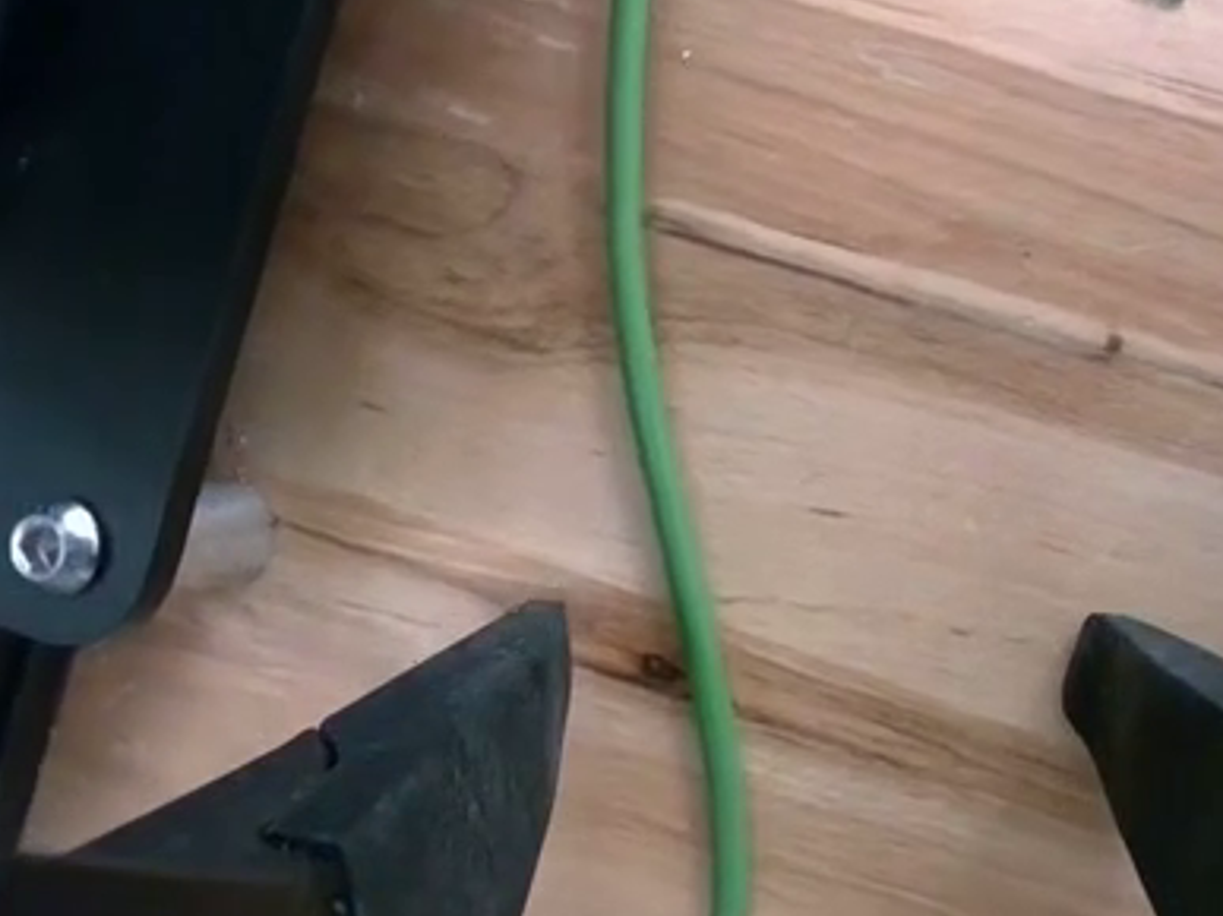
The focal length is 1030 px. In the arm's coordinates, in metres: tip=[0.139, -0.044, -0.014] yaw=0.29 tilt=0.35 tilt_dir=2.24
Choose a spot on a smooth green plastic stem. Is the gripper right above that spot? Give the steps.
Smooth green plastic stem: at (677, 506)
Where the gripper would land: (847, 660)
Offset right in the image ≈ -0.018 m
Offset up in the image ≈ 0.017 m
Image right, in the arm's axes = (cos(yaw), sin(yaw)) = (cos(0.29), sin(0.29)) = (0.958, 0.286)
Image up, in the arm's axes = (-sin(yaw), cos(yaw)) = (-0.286, 0.958)
Move = offset right * image right + offset up * image up = -0.018 * (0.958, 0.286) + 0.017 * (-0.286, 0.958) = (-0.022, 0.011) m
New position = tip + move = (0.139, -0.044) + (-0.022, 0.011) = (0.117, -0.033) m
Distance to move = sqrt((-0.022)^2 + 0.011^2) = 0.025 m
Lined up (within 0.02 m)? 0.025 >= 0.02, so no
